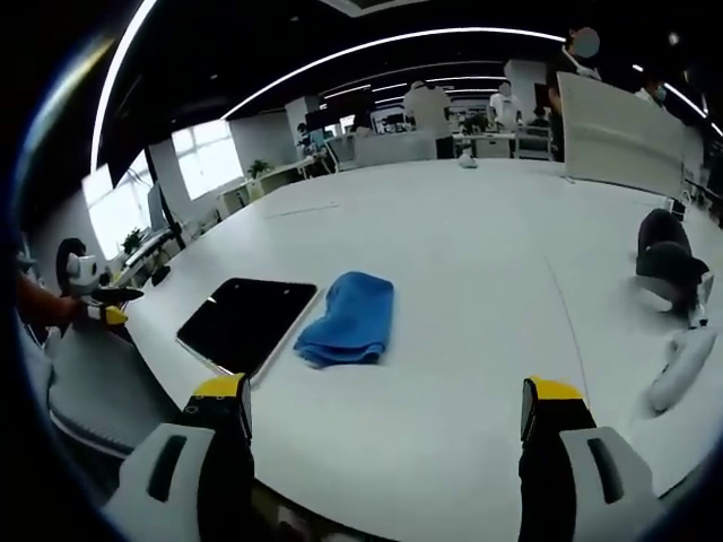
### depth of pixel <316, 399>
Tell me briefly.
Pixel <316, 399> lies at roughly 7.0 inches from the camera.

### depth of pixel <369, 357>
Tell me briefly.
Pixel <369, 357> lies at roughly 8.1 inches from the camera.

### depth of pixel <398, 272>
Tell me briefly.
Pixel <398, 272> lies at roughly 11.9 inches from the camera.

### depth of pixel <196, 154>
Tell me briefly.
Pixel <196, 154> lies at roughly 138.5 inches from the camera.

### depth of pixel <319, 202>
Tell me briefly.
Pixel <319, 202> lies at roughly 27.4 inches from the camera.

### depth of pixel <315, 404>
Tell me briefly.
Pixel <315, 404> lies at roughly 6.9 inches from the camera.

